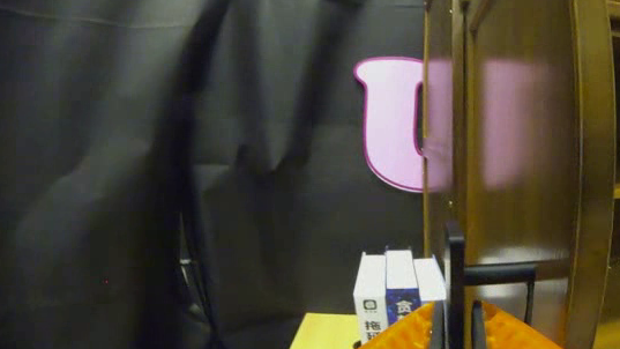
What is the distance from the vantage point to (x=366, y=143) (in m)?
0.726

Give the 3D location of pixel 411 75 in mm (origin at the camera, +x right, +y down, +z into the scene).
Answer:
(192, -220, 678)

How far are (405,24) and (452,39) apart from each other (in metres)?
0.391

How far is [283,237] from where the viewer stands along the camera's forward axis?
749 mm

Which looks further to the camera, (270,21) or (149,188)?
(270,21)

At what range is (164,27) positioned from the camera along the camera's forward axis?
0.473 metres

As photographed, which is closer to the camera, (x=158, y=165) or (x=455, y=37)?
(x=455, y=37)

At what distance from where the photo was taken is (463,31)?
32.6 centimetres

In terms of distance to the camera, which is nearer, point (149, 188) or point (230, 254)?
point (149, 188)

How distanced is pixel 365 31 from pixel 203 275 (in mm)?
603

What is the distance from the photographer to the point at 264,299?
71.0 cm

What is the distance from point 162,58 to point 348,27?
388 mm

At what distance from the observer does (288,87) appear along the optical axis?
692mm

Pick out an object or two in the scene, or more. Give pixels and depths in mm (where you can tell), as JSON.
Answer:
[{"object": "dark handle", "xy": [492, 276]}, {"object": "books", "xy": [397, 290], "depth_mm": 380}]

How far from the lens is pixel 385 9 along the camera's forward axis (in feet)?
2.200

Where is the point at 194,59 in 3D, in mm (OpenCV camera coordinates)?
(-192, -186, 532)

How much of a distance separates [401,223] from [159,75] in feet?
1.829

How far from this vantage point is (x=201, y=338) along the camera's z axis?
63.4 cm
